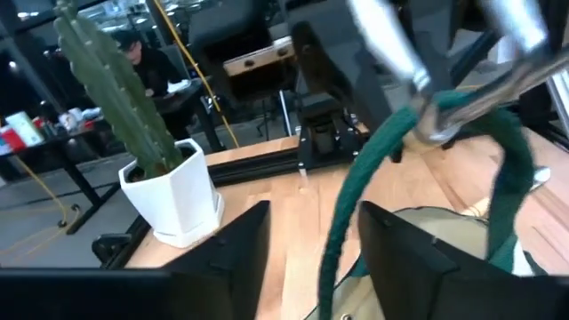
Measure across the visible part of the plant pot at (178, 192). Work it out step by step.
Actual size: about 12.4 cm
Edges: (140, 212), (211, 180)
Apparent size = sqrt((211 - 140)^2 + (212 - 180)^2) = 78 px
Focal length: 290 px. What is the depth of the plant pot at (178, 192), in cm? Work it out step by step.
Distance = focal length * actual size / apparent size = 290 * 12.4 / 78 = 46.1 cm
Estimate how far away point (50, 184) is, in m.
3.731
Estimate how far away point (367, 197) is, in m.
0.473
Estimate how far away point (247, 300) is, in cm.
7.1
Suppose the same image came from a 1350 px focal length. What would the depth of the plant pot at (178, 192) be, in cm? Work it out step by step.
Distance = focal length * actual size / apparent size = 1350 * 12.4 / 78 = 214.6 cm
